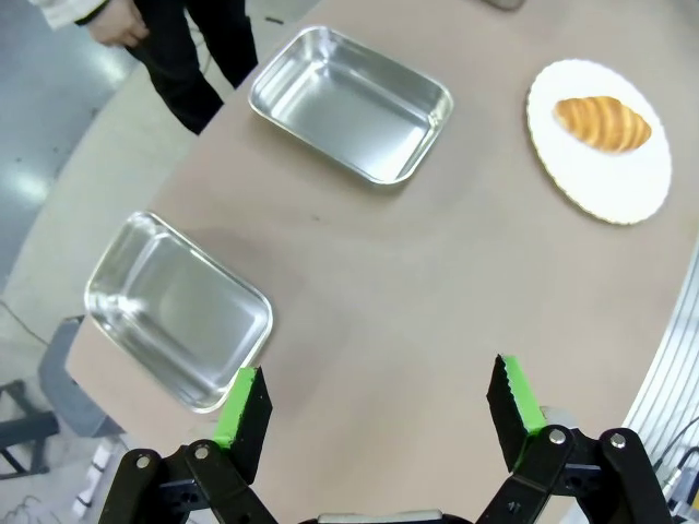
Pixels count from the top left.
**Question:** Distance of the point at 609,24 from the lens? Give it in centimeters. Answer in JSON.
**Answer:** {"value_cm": 43.6}

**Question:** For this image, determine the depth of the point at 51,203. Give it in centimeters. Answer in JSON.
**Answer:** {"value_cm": 138.2}

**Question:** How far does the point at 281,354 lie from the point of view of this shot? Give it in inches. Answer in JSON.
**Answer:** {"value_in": 15.2}

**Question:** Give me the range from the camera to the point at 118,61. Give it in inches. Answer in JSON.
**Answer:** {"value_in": 57.5}

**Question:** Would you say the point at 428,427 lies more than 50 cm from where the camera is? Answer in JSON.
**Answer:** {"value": false}

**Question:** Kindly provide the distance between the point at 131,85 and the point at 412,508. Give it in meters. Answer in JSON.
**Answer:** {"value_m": 1.831}

